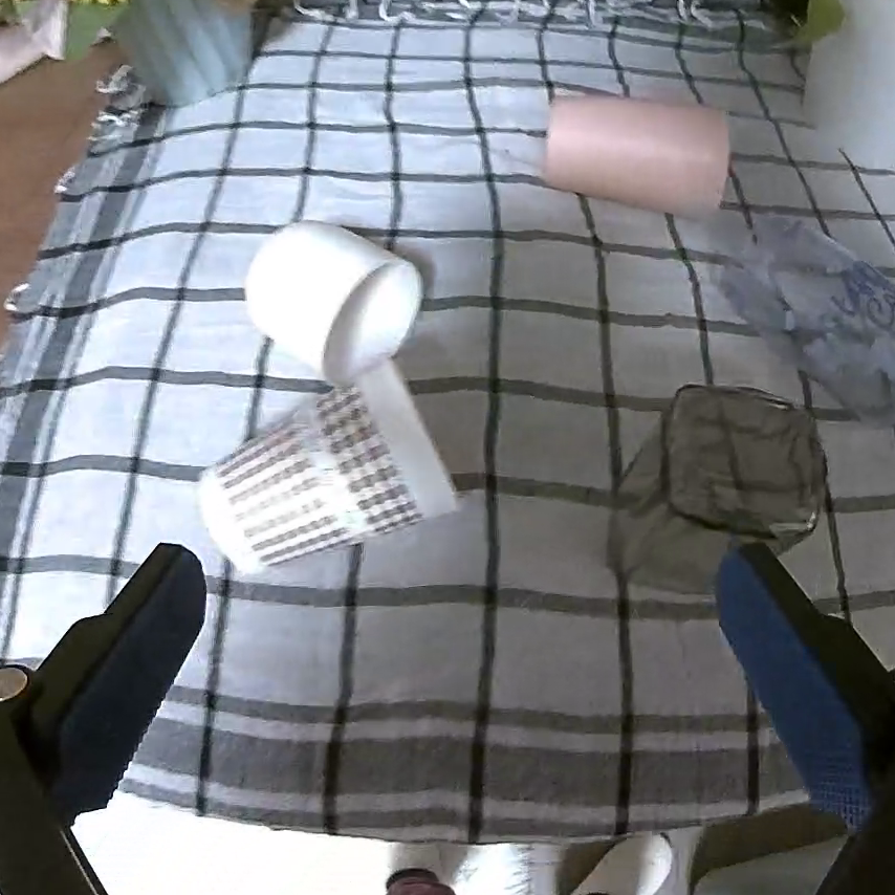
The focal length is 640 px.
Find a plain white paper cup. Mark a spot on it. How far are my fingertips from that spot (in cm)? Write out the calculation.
Where the fingertips would meet: at (458, 535), depth ≈ 13.1 cm
Plain white paper cup: at (336, 303), depth ≈ 27.0 cm
Ahead = object depth - fingertip depth = 27.0 - 13.1 = 13.9 cm
Right of the fingertips ≈ -5.2 cm
Down from the fingertips ≈ -6.2 cm
Straight-line distance = √(ahead² + right² + down²) = √(13.9² + (-5.2)² + (-6.2)²) = 16.1 cm
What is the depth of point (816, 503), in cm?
20.3
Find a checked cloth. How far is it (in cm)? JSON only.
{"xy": [458, 676], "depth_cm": 24.8}
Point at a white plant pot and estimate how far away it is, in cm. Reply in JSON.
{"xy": [883, 80], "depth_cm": 36.4}
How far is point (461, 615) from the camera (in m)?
0.26
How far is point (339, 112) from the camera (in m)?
0.44
